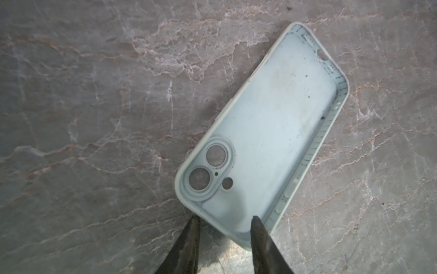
- What distance separates the phone case at (267,132) from the camera?
- 11.7 cm
- What distance separates point (305,139) from the camera?
- 12.7 cm
- What distance separates point (333,162) from the camera?
- 13.4 cm
